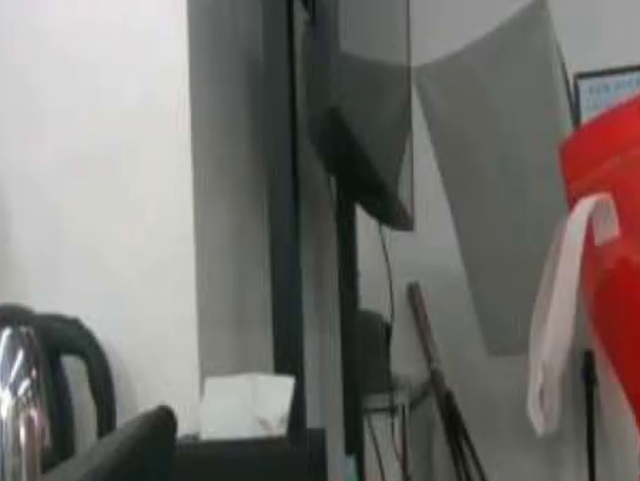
Question: Compute the norm of the vector from the spot at pixel 245,431 to the spot at pixel 248,213. Give it in mm.
Answer: Roughly 348 mm.

Question: Along the viewing direction, how far away is the spot at pixel 248,213? Give it in mm.
Answer: Roughly 1164 mm.

Question: Work out how far the spot at pixel 100,52 is from the spot at pixel 636,463. Give it in mm.
Answer: Roughly 844 mm.

Question: farther from camera: the spot at pixel 636,463 than the spot at pixel 251,161? Write 1 for yes and 0 for no.
Answer: 0

Question: Find the distance between the spot at pixel 562,42 and the spot at pixel 251,161. Give it in mm.
Answer: Roughly 2131 mm.

Question: How far into the scene is the spot at pixel 100,52, counting from the camera? Give it in mm.
Answer: Roughly 1036 mm.

Question: Tell me the distance from the viewpoint to the spot at pixel 245,431. Give it in mm.
Answer: Roughly 889 mm.

Question: Between the spot at pixel 150,76 and the spot at pixel 562,42, how much farther out is the latter? Give it in mm.
Answer: Roughly 1901 mm.

